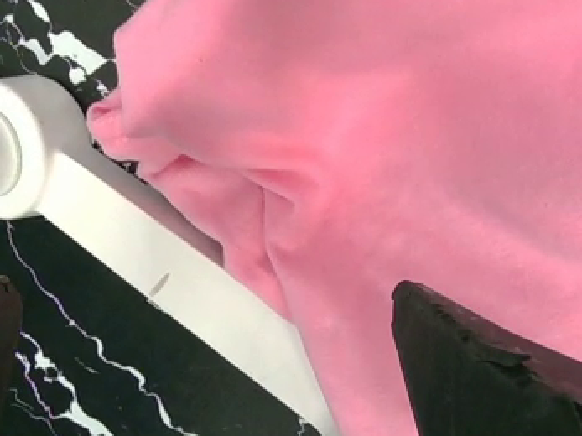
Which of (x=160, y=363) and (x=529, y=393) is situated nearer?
(x=529, y=393)

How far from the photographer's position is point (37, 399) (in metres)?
0.298

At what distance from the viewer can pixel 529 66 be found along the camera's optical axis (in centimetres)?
16.9

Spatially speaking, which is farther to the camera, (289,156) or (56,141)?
(56,141)

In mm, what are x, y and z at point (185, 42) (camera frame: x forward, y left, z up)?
(166, 27, 45)

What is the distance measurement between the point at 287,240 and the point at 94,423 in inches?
5.85

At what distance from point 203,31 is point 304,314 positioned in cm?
9.0

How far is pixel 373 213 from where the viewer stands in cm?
19.1

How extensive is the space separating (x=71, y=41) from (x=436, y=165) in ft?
0.530

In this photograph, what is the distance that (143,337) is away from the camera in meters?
0.269

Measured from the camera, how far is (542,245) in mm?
172

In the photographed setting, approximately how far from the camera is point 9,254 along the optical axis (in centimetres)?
29.1

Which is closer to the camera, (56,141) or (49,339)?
(56,141)

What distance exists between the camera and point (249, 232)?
0.212 metres

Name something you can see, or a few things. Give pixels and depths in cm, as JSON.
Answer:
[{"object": "pink cloth", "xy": [480, 56], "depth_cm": 17.3}]

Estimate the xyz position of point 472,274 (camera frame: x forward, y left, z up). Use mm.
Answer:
(180, -47, -15)

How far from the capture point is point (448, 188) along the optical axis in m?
0.181
